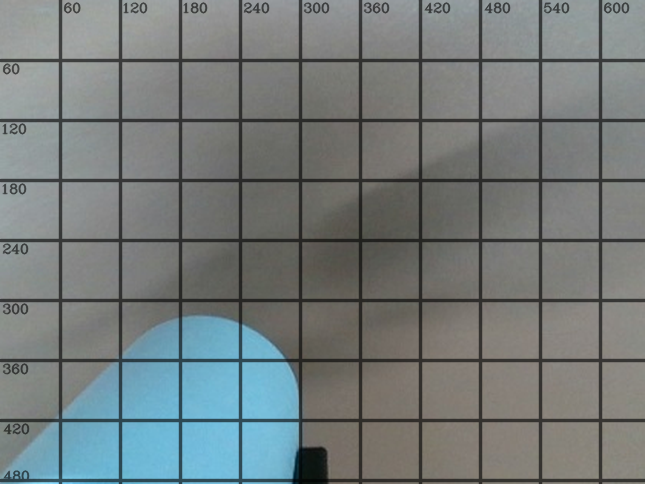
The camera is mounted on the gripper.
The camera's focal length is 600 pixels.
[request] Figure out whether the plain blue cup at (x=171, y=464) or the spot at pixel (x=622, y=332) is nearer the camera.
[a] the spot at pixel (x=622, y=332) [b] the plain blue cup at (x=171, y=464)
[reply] b
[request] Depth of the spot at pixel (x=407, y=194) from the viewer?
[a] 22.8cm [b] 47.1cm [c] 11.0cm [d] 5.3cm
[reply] a
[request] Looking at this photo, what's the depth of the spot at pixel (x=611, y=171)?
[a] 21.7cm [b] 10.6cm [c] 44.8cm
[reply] a
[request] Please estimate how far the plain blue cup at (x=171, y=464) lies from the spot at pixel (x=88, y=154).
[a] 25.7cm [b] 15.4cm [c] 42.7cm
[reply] b
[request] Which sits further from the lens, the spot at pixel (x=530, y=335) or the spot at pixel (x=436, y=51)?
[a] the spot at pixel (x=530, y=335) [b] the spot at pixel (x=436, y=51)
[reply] a
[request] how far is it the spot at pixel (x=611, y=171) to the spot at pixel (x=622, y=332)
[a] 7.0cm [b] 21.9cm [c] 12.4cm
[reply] a
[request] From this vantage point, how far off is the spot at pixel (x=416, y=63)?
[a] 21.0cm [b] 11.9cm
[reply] a
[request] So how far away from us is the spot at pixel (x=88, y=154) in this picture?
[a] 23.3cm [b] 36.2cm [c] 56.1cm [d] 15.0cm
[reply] a
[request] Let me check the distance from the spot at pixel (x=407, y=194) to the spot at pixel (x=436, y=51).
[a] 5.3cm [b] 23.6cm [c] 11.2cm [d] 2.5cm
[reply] a
